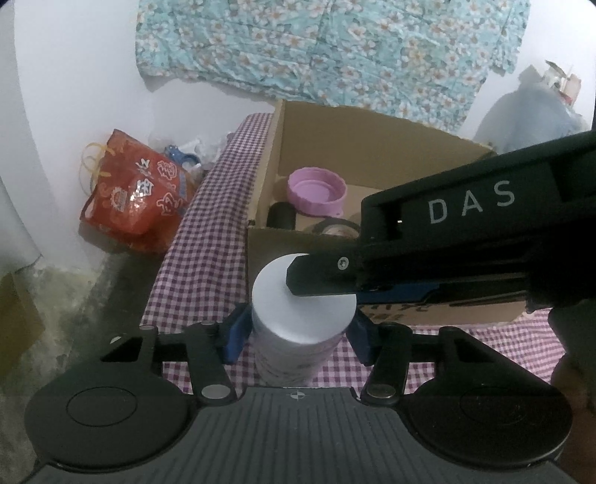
- depth at the checked cloth near <209, 223>: 11.6 in.
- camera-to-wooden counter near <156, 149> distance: Not in view.
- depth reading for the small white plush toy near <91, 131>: Not in the image.
